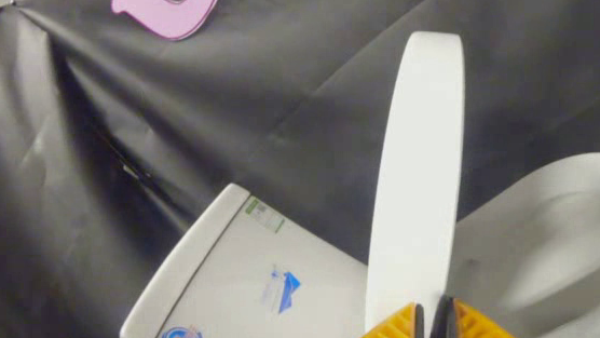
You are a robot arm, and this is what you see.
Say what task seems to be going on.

moving a toilet lid or seat

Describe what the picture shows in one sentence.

A gripper with orange fingers is at a long white panel beside a white toilet, with dark, wrinkled sheeting behind and part of a pink object at the top.

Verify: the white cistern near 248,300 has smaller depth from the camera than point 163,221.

Yes.

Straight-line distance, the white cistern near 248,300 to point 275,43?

Close to 56.3 cm.

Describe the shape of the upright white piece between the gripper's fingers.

long and narrow, with a rounded end

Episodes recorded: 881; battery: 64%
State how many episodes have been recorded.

881 episodes

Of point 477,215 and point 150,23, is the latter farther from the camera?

Yes.

